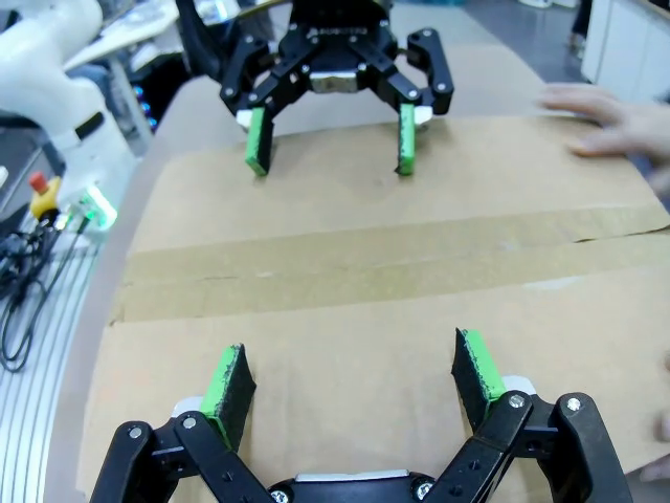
Please estimate how far the spot at <129, 330> lies from the spot at <101, 285>. (in inches) Leave out the unit.
8.5
Distance of the spot at <335, 36> from the lens, in inches? Leave out the unit.
8.7
Which is farther away in this picture, the spot at <169, 324> or the spot at <66, 38>?
spot at <66, 38>
Depth estimate for the spot at <129, 330>, please. (in inches) Leave out the unit.
6.5
Depth estimate for the spot at <101, 285>, please. (in inches) Leave out the unit.
13.1
